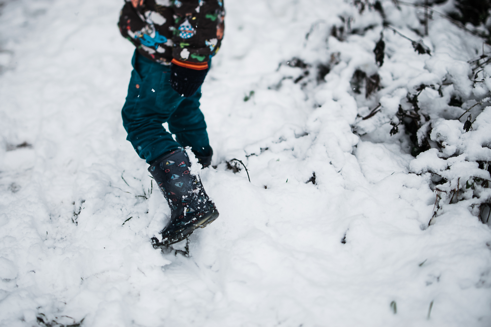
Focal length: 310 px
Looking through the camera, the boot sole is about 28.5 inches away.
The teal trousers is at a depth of 29.8 inches.
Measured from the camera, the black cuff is 26.7 inches away.
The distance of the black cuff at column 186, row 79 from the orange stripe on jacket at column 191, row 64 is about 1.3 inches.
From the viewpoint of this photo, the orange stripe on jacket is 26.4 inches away.
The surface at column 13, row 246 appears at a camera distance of 31.0 inches.
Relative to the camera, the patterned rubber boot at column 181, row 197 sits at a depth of 28.8 inches.
